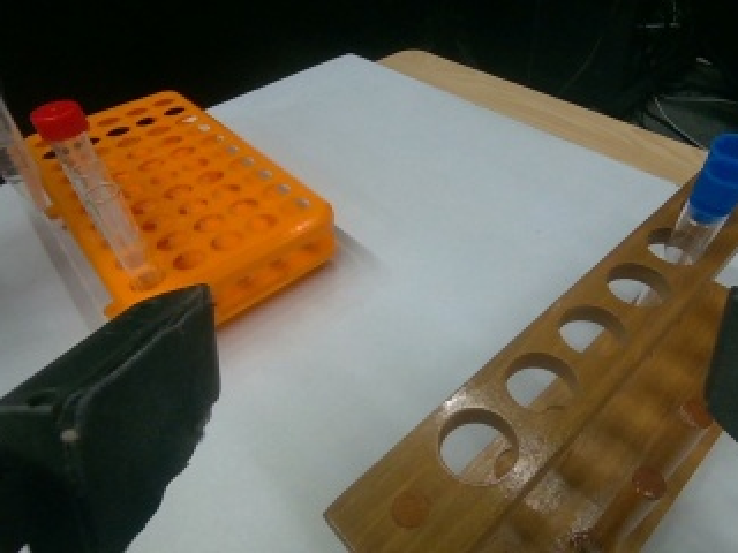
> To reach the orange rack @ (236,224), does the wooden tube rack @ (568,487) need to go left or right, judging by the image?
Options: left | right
left
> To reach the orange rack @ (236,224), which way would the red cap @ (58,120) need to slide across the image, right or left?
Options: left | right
right
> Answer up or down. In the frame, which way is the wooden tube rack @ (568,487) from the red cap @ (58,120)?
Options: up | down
down
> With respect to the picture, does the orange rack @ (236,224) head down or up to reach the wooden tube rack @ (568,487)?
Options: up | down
down
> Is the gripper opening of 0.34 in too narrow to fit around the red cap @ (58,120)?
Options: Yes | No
Yes
